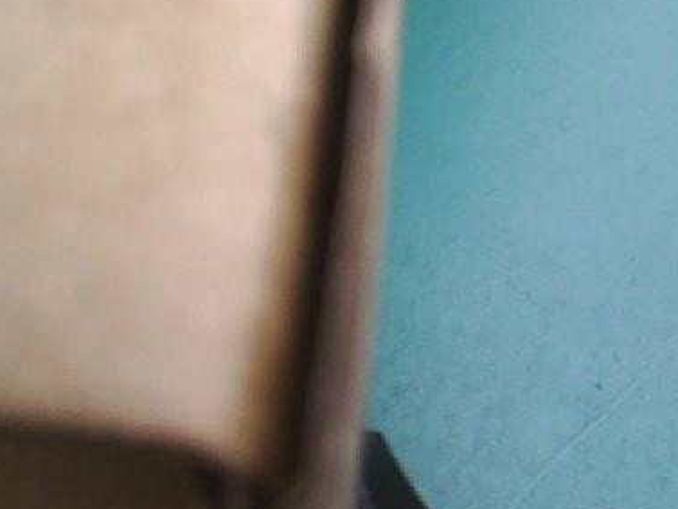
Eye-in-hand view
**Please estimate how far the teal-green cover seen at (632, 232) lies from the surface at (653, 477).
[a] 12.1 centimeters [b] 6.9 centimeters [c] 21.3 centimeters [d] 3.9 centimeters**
b

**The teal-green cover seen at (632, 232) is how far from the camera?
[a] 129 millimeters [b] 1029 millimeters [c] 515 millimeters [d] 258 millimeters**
d

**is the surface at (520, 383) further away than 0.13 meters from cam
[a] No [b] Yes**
b

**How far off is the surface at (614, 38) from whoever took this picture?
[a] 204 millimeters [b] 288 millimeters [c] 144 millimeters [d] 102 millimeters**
b

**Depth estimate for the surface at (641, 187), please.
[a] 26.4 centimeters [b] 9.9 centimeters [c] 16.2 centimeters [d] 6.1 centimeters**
a

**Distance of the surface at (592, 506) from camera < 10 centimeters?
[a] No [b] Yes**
a

